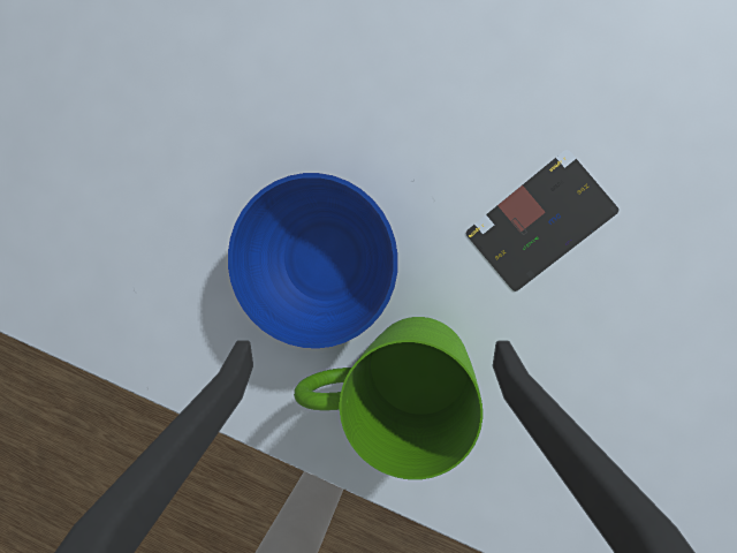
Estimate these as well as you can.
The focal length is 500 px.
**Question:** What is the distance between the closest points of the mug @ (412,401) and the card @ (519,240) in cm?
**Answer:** ~4.8 cm

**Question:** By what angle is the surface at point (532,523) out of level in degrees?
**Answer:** ~0°

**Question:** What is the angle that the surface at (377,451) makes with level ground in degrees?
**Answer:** ~89°

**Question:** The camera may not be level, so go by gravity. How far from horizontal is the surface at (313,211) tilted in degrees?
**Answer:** ~39°

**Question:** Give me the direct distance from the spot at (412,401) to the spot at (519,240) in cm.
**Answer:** ~13.4 cm

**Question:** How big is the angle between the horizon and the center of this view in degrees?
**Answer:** ~80°

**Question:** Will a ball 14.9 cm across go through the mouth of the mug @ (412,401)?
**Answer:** No

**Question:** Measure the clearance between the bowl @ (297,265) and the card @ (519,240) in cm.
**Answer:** ~5.5 cm

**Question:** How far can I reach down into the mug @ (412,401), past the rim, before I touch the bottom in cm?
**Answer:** ~8.8 cm

